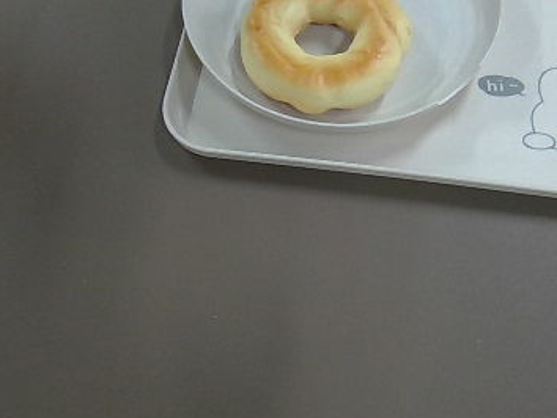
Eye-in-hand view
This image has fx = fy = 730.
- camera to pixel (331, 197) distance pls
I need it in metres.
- Maybe 0.426 metres.
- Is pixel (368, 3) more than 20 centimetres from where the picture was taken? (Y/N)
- Y
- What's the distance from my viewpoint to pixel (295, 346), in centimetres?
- 38.5 centimetres.
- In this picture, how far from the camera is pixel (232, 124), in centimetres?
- Its depth is about 44.9 centimetres.
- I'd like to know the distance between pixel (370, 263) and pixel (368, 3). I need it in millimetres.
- Estimated: 161 millimetres.
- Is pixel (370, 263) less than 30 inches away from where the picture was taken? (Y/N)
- Y
